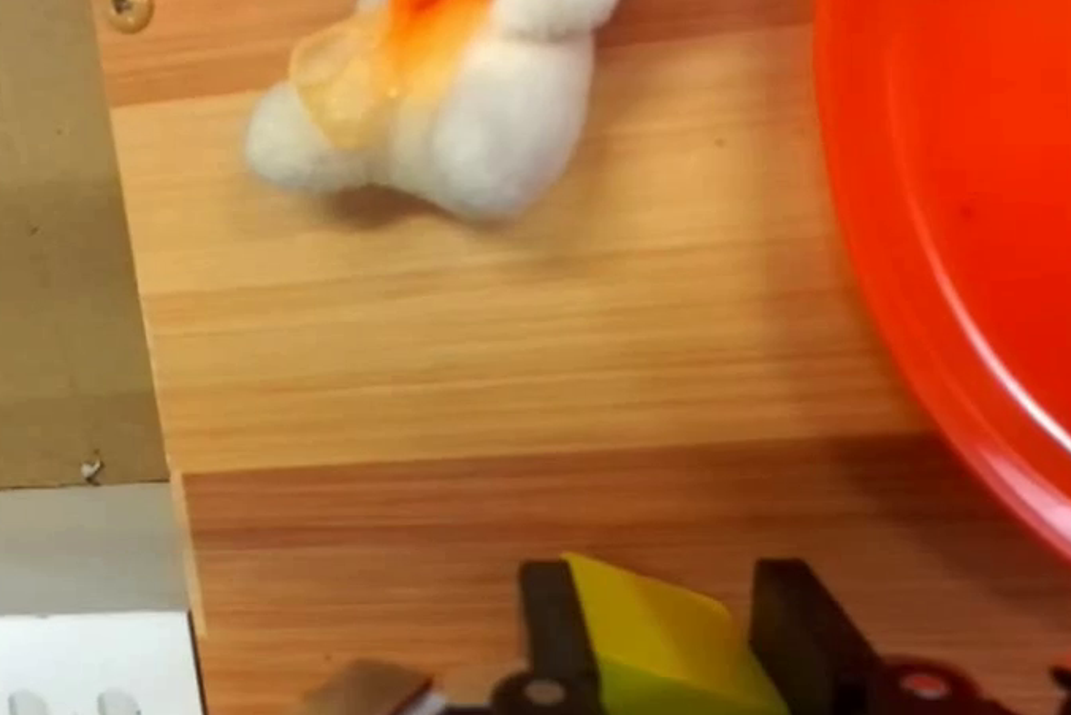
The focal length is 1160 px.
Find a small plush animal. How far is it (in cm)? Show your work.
Pixel: (430, 102)
Opposite edges: (306, 39), (590, 87)
Span in the image = √((590 − 306)² + (87 − 39)²) = 288 px
Actual span ≈ 3.8 cm
Depth = focal length × actual span ÷ span in the image = 1160 × 3.8 ÷ 288 = 15.3 cm
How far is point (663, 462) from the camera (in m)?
0.187
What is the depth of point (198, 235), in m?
0.189
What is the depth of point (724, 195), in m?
0.174
